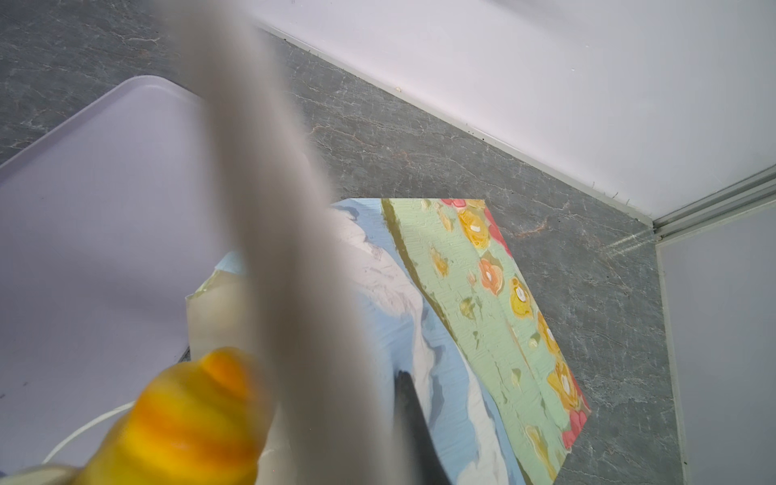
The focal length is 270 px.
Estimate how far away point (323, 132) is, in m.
0.419
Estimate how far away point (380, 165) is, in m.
0.420
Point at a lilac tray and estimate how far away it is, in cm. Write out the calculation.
Pixel: (111, 245)
Opposite edges: (114, 89), (114, 408)
Span in pixels = 408 - 89 = 319 px
True span ~ 35.6 cm
Depth = focal length * true span / span in pixels = 270 * 35.6 / 319 = 30.1 cm
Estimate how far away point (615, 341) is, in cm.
39.1
